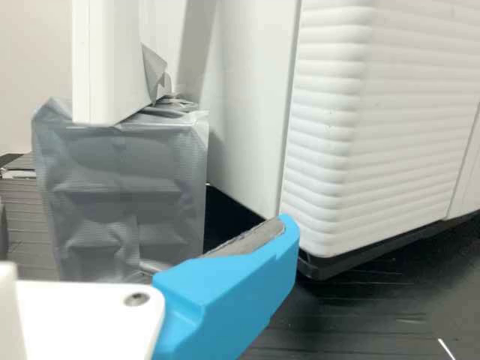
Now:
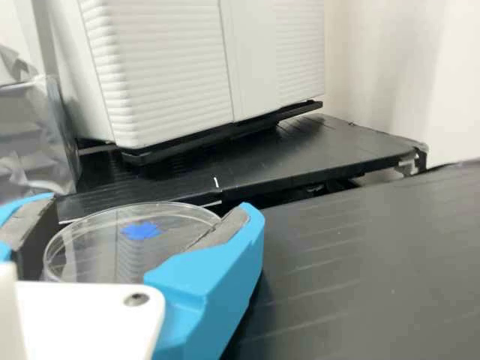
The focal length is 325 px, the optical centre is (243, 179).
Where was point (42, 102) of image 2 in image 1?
[196, 156]
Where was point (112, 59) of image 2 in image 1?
[338, 118]
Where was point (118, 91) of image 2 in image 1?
[323, 167]
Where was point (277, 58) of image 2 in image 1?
out of view
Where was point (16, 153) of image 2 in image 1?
[135, 219]
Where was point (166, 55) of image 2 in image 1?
[411, 117]
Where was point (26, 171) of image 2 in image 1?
[142, 246]
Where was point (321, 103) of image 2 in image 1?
out of view
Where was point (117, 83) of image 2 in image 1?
[328, 156]
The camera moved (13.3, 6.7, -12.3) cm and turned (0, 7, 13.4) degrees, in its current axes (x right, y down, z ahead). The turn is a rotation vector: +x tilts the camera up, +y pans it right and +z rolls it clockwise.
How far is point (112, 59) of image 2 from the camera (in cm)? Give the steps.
In image 1: (338, 118)
Lens distortion: small
With the camera's turn undone = (338, 118) rotated by (0, -7, -13.4) degrees = (280, 104)
Shift in x = 280 − 112 = 168 px
Pixels from centre = 280 − 243 = 37 px
Depth = (focal length × move right − pixels from centre × move ahead) / shift = (325 × 13.3 − 37 × (-12.3)) / 168 = (4322.5 − (-455.1)) / 168 = 4777.6 / 168 = 28.4 cm
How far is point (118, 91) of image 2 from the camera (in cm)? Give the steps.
In image 1: (323, 167)
Lens distortion: small
With the camera's turn undone = (323, 167) rotated by (0, -7, -13.4) degrees = (277, 154)
Shift in x = 277 − 118 = 159 px
Pixels from centre = 277 − 243 = 34 px
Depth = (focal length × move right − pixels from centre × move ahead) / shift = (325 × 13.3 − 34 × (-12.3)) / 159 = (4322.5 − (-418.2)) / 159 = 4740.7 / 159 = 29.8 cm
